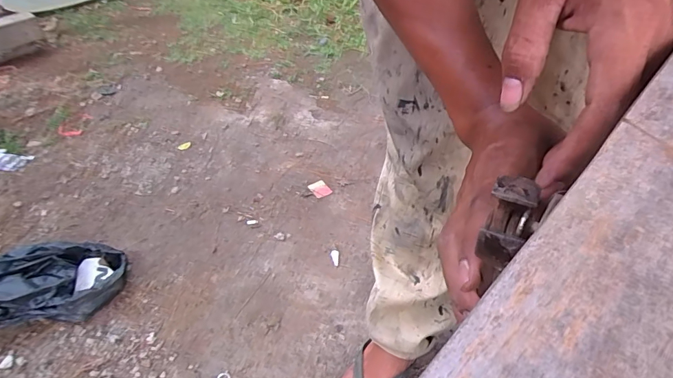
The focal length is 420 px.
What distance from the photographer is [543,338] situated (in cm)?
10.5

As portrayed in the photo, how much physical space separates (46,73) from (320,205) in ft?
4.99

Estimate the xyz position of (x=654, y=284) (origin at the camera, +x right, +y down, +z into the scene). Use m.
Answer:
(0.086, 0.026, 0.110)

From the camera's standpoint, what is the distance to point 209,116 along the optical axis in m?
1.43

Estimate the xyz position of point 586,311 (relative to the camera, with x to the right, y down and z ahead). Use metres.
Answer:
(0.066, 0.032, 0.107)

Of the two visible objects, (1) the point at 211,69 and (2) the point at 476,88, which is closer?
(2) the point at 476,88

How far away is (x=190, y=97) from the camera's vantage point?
1.54m

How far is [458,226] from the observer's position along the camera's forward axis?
0.25 meters

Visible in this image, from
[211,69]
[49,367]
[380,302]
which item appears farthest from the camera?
[211,69]

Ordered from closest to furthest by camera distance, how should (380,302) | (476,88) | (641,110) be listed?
1. (641,110)
2. (476,88)
3. (380,302)

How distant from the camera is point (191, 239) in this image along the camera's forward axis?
3.265 feet

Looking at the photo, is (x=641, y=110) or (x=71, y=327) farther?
(x=71, y=327)

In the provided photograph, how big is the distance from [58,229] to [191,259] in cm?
37.0

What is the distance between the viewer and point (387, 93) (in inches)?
19.77

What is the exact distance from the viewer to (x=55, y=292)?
2.830 feet

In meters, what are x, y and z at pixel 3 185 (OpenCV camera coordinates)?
(-0.905, -0.009, 1.205)

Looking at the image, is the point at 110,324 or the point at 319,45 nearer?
the point at 110,324

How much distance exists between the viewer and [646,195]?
0.13 meters

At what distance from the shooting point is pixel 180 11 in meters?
2.34

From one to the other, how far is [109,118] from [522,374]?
5.225 feet

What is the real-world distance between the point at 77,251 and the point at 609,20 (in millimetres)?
996

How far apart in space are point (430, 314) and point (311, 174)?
0.59 meters

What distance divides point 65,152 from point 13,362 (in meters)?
0.71
